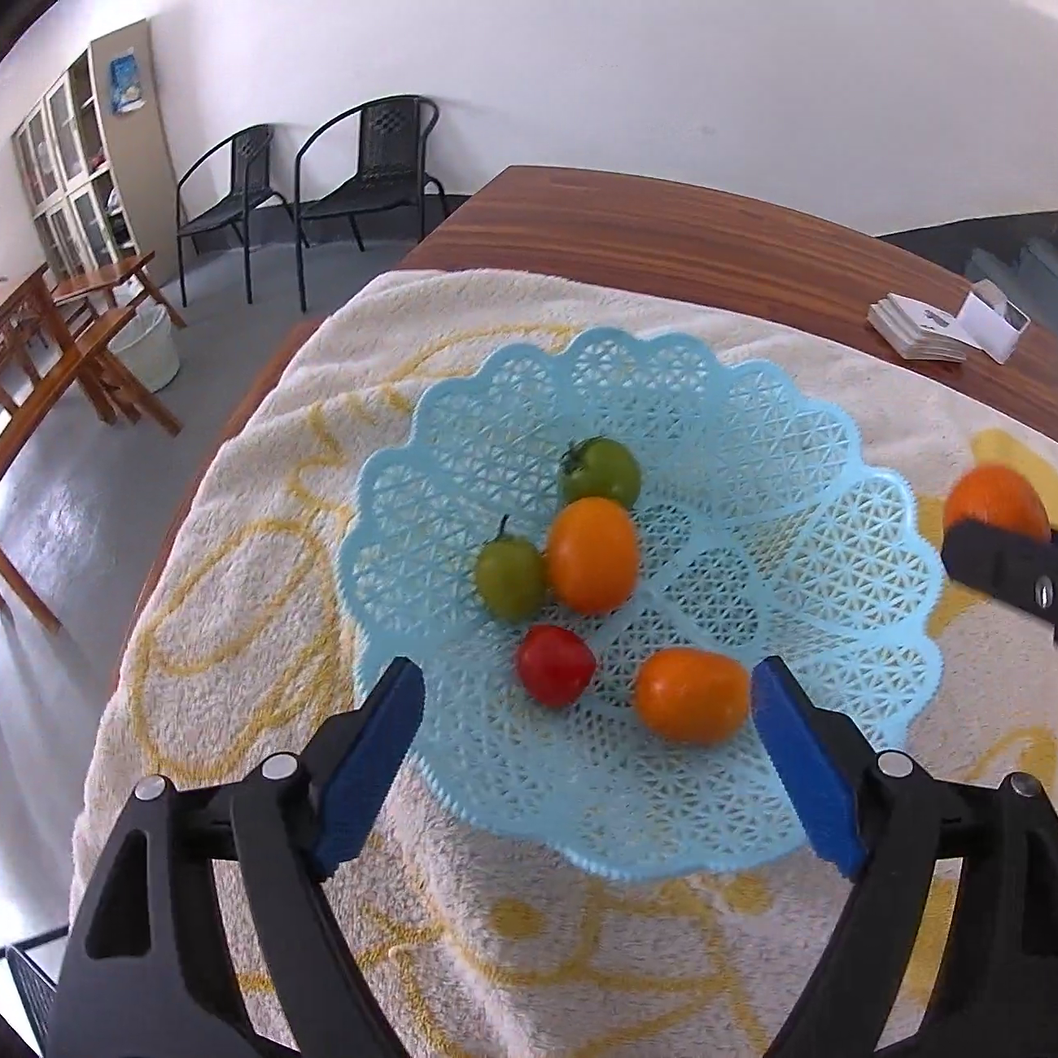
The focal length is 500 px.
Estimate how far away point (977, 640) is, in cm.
19.9
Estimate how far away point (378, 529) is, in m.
0.161
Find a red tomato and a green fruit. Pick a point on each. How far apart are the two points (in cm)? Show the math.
Red tomato: pixel (554, 662), depth ≈ 16.3 cm
Green fruit: pixel (599, 465), depth ≈ 20.2 cm
Offset in the image plane ≈ 7.3 cm
Depth offset = 20.2 − 16.3 = 3.9 cm
Straight-line distance = √(offset in the image plane² + depth offset²) = √(7.3² + 3.9²) = 8.3 cm
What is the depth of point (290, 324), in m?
1.573
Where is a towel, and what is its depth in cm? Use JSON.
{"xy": [487, 946], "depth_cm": 11.6}
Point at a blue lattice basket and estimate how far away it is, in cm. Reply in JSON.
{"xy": [776, 545], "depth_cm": 21.4}
